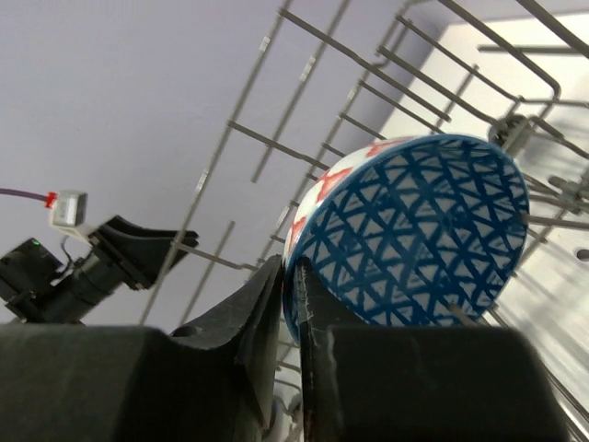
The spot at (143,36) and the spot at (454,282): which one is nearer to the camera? the spot at (454,282)
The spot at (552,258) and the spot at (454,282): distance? 4.7 inches
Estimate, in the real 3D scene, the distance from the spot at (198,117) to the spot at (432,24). 16.9 inches
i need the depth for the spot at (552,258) 10.2 inches
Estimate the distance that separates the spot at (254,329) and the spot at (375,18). 25.1 inches
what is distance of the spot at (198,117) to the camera 25.0 inches
